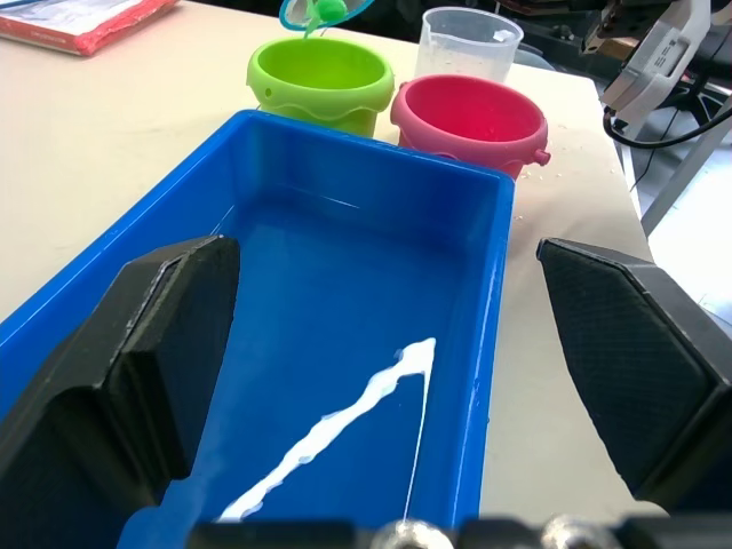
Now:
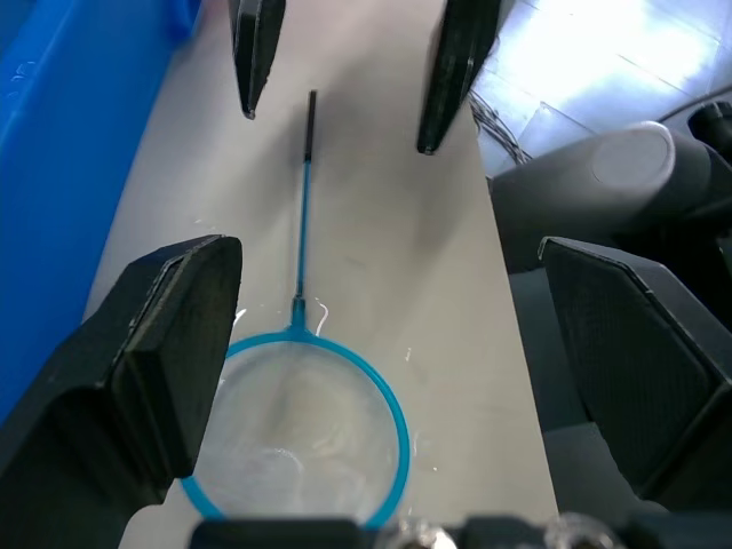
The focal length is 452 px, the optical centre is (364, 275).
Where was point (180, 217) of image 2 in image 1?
[496, 394]
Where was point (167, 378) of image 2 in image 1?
on the gripper
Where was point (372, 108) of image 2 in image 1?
hidden
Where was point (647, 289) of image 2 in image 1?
on the gripper
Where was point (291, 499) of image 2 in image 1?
out of view
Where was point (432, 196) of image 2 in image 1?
hidden
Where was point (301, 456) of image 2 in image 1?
out of view
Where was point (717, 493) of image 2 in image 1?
on the gripper
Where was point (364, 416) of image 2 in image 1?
out of view
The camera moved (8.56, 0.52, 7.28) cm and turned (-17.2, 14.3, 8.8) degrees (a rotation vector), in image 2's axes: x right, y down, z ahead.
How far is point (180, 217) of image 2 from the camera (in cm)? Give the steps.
In image 1: (496, 394)
Lens distortion: small
Corrected for the turn = (496, 394) rotated by (17.2, -14.3, -8.8) degrees = (383, 242)
Shift in x = 383 - 180 = 203 px
Pixels from centre = 383 - 364 = 19 px
Depth = (focal length * move right - pixels from centre * move ahead) / shift = (452 * 8.56 - 19 * 7.28) / 203 = (3869.12 - 138.32) / 203 = 3730.8 / 203 = 18.4 cm
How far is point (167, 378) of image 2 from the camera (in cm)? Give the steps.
In image 1: it moves with the camera, so can't triangulate
Estimated depth: about 6.0 cm
